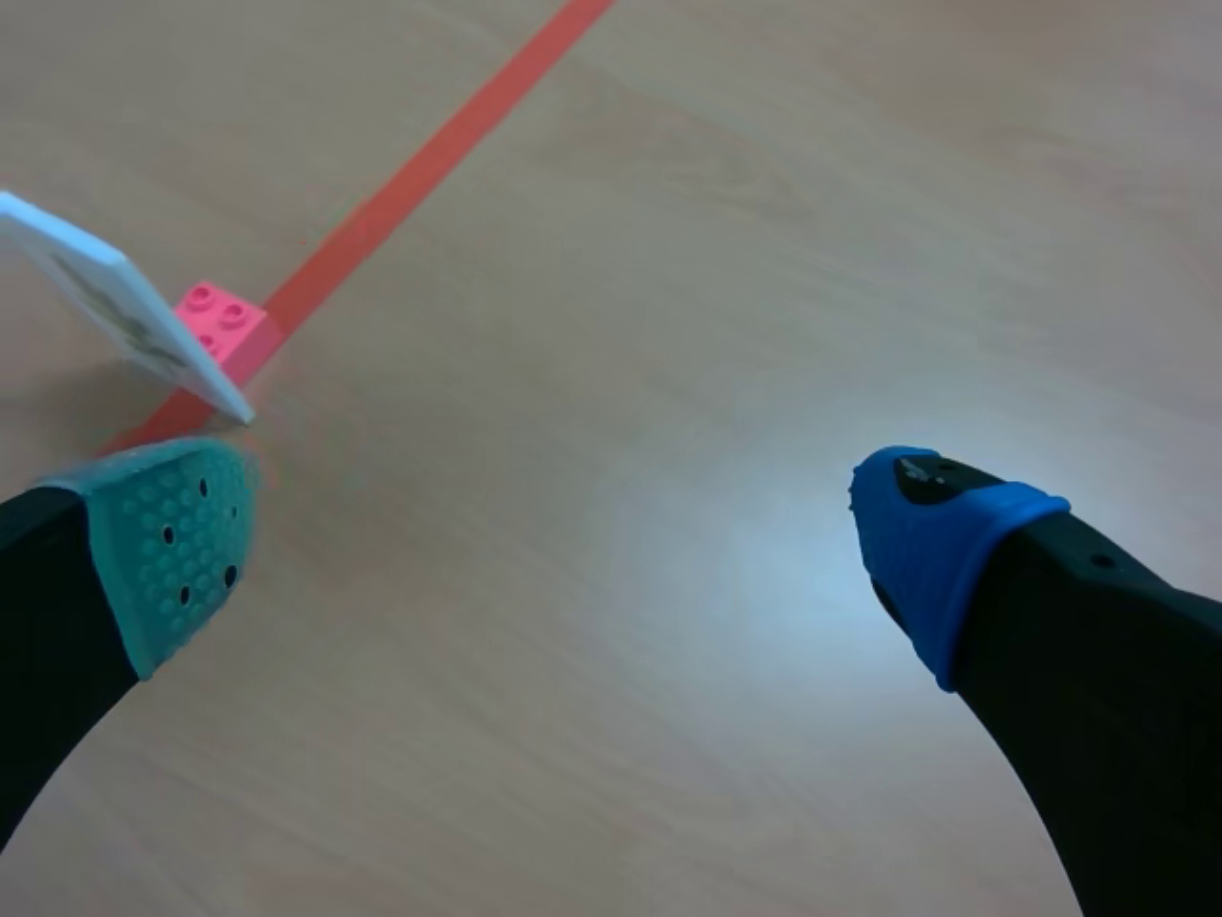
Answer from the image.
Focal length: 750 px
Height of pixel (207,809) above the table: 0 mm
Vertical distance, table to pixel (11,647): 190 mm
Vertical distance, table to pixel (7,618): 192 mm
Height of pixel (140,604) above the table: 175 mm
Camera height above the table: 269 mm
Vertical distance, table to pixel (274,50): 0 mm
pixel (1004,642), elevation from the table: 185 mm
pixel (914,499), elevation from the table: 182 mm
